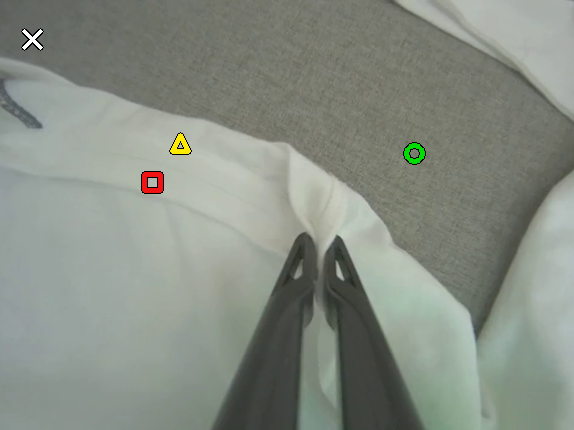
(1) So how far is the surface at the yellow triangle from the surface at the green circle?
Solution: about 9.7 cm
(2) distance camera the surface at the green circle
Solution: about 12.2 cm
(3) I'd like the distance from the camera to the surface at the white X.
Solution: about 13.1 cm
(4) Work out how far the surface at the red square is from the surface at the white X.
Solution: about 8.8 cm
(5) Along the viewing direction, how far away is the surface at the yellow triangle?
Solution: about 12.1 cm
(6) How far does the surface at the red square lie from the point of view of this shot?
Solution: about 12.1 cm
